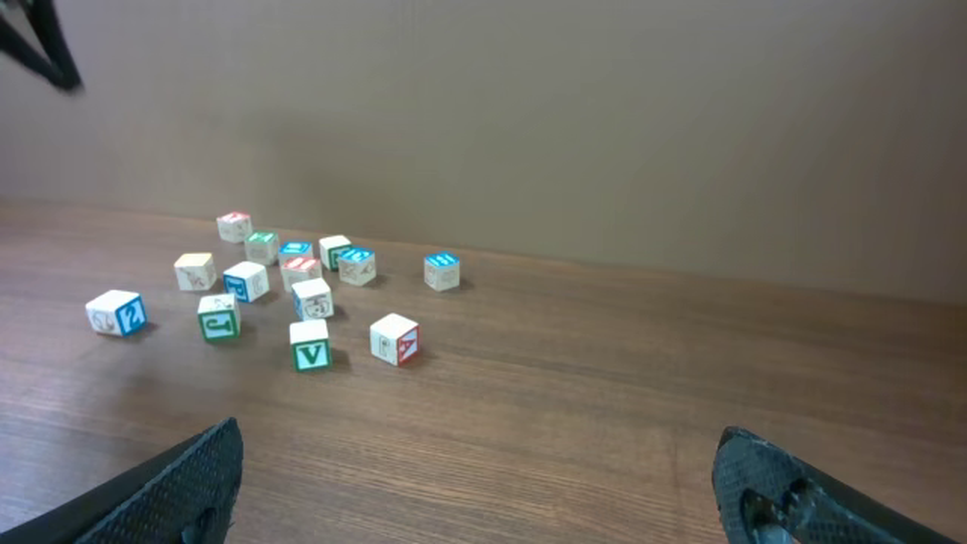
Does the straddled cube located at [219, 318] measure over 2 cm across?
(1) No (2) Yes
2
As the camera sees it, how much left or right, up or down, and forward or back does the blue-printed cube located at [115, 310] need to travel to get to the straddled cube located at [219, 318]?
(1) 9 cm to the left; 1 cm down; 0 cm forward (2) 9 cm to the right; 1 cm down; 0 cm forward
2
